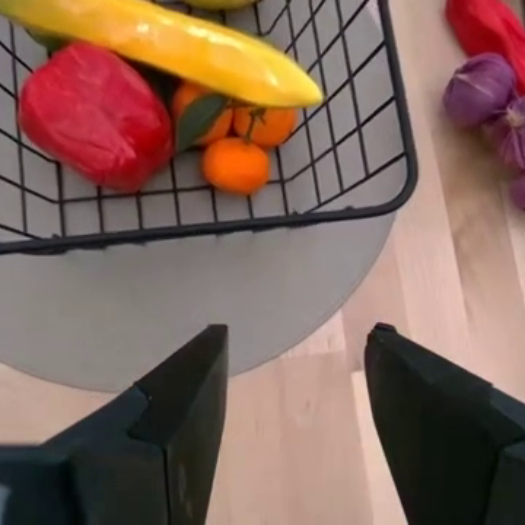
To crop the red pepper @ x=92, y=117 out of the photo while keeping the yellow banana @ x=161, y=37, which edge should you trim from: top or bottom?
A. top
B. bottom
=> B
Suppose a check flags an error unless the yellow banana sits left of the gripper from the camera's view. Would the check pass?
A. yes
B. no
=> A
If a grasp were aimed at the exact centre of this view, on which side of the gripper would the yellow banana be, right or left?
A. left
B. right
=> A
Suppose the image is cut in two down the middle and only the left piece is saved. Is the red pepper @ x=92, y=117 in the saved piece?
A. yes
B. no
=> A
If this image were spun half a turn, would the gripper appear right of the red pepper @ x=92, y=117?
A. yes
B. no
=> B
